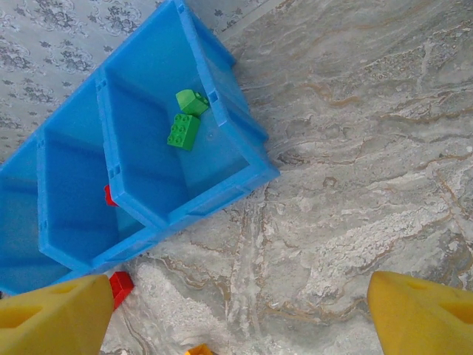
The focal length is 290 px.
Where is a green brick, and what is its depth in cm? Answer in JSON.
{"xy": [185, 129], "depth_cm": 40.7}
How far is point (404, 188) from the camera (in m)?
0.271
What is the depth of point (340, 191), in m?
0.302
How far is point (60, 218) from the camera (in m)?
0.398
